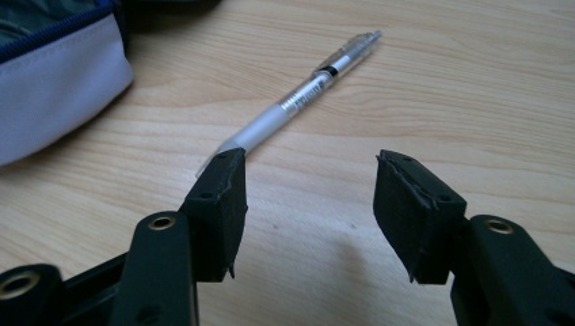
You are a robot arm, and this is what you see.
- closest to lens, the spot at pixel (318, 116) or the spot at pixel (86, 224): the spot at pixel (86, 224)
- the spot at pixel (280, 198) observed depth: 134 mm
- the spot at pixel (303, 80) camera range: 177 mm
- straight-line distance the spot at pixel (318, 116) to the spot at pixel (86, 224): 121 mm
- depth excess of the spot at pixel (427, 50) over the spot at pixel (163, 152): 45 mm
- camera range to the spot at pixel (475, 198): 134 mm
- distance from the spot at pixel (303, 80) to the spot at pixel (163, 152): 89 mm
